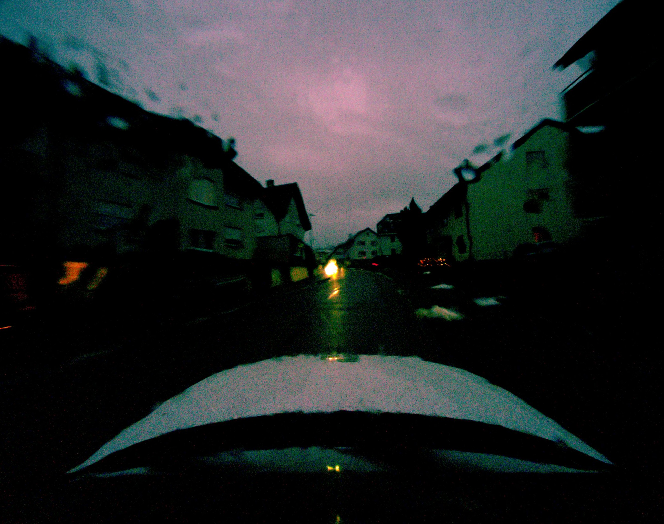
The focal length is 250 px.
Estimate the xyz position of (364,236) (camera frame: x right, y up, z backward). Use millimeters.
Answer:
(7870, 6884, -71385)

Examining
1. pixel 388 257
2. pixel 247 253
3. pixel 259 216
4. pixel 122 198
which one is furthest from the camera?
pixel 388 257

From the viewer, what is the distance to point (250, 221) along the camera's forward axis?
63.1ft

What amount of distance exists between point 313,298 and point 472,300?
6.29 m

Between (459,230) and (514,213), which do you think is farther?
(459,230)

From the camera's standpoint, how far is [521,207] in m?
17.8

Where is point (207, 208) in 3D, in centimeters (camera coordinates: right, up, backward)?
(-726, 291, -1401)

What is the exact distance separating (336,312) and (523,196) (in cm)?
1794

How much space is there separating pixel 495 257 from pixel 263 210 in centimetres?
2423

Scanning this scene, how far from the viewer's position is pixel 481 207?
18.1 meters

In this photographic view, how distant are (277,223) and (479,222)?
21.9 metres

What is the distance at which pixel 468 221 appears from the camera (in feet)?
60.2

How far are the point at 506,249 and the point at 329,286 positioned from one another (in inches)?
508

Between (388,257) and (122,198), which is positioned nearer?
(122,198)

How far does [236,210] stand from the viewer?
18.0 m

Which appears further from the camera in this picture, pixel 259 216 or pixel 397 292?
pixel 259 216

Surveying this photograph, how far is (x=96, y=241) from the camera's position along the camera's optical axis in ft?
34.7

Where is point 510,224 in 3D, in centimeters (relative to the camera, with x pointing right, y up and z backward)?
(1249, 257, -1786)

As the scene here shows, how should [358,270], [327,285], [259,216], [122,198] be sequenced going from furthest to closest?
1. [358,270]
2. [259,216]
3. [327,285]
4. [122,198]

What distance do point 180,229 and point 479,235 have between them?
19.0 metres

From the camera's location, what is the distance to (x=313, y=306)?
29.9ft

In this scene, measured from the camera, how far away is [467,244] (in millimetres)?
18951

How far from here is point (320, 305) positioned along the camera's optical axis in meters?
9.28
